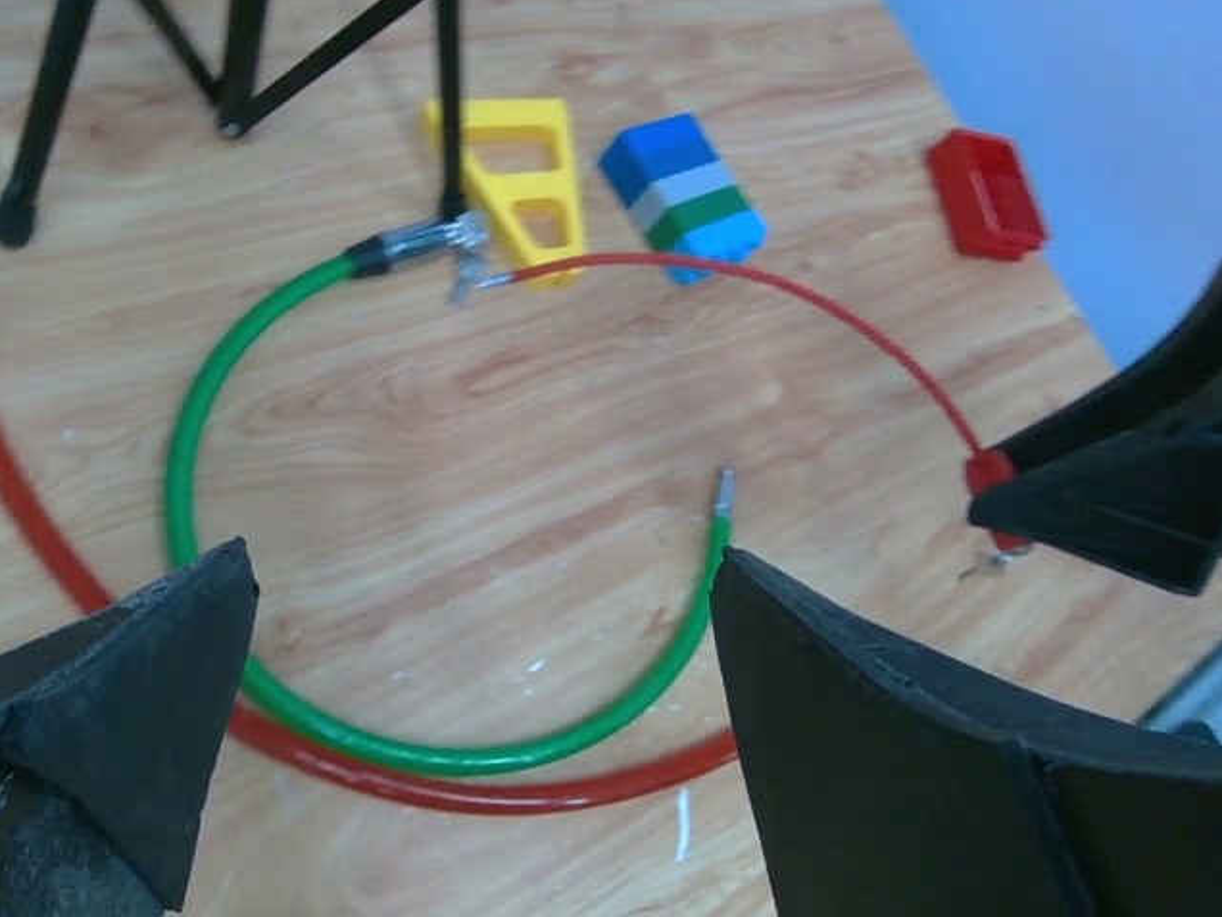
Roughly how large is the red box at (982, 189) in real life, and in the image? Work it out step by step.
Physical size ≈ 11.0 cm
Edges: (961, 129), (1007, 257)
Size in pixels = √((1007 − 961)² + (257 − 129)²) = 136 px
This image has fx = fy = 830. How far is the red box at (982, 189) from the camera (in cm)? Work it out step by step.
Distance = focal length × physical size ÷ size in pixels = 830 × 11.0 ÷ 136 = 67.1 cm
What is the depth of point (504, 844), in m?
0.374
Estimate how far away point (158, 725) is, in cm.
10.5
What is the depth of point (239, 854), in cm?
33.6
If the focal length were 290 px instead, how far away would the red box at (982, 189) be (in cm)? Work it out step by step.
Distance = focal length × physical size ÷ size in pixels = 290 × 11.0 ÷ 136 = 23.5 cm
